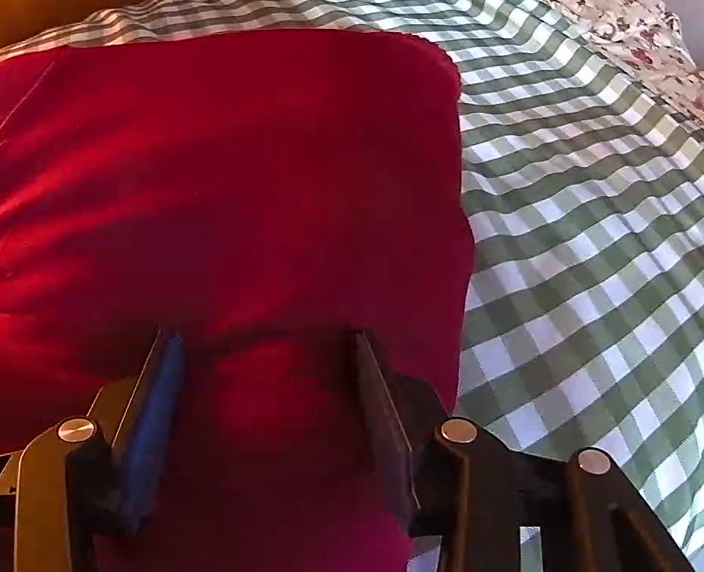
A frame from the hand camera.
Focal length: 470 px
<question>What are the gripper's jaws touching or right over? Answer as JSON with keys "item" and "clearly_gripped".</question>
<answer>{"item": "red cloth", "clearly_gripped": false}</answer>
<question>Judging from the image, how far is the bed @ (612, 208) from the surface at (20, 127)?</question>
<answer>31.0 cm</answer>
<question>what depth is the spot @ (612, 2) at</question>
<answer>46.1 cm</answer>
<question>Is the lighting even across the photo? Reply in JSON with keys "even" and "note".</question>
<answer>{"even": false, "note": "some areas are bright while others are in shadow"}</answer>
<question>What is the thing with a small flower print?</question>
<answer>It looks like a piece of pale floral fabric, perhaps a pillow or bedding.</answer>
